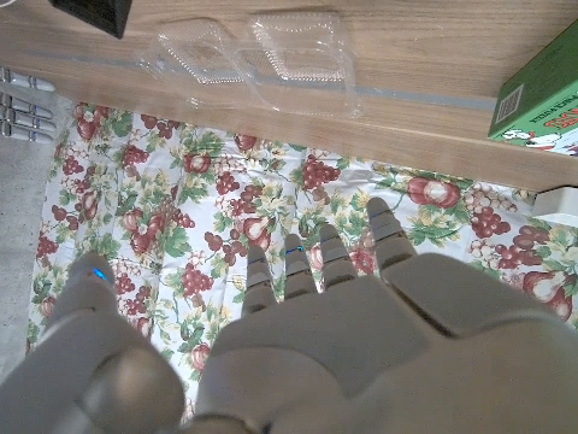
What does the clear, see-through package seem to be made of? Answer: Thin transparent plastic
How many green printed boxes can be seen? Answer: One
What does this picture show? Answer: A grey robotic hand reaches over a cloth printed with fruit and leaves, next to a wooden surface holding a clear empty package and a green box.
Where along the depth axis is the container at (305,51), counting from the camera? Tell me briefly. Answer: Approximately 32.6 centimetres.
